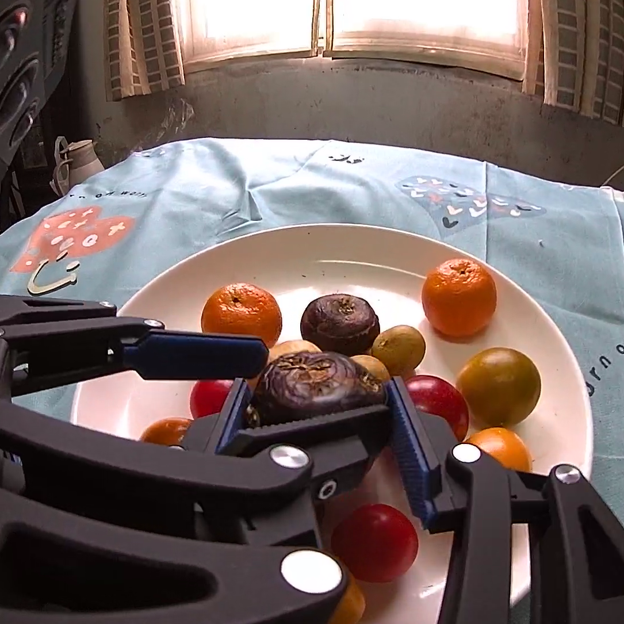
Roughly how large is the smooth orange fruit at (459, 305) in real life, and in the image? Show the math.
Physical size ≈ 4.5 cm
Endpoints: (454, 258), (464, 337)
Size in pixels = √((464 − 454)² + (337 − 258)²) = 80 px
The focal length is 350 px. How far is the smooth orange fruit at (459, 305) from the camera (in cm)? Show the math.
Distance from the camera = focal length × physical size ÷ size in pixels = 350 × 4.5 ÷ 80 = 19.7 cm
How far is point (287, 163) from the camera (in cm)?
44.9
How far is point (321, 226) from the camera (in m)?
0.252
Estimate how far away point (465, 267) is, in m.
0.190
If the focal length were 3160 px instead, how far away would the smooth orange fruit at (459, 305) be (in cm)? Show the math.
Distance from the camera = focal length × physical size ÷ size in pixels = 3160 × 4.5 ÷ 80 = 177.8 cm
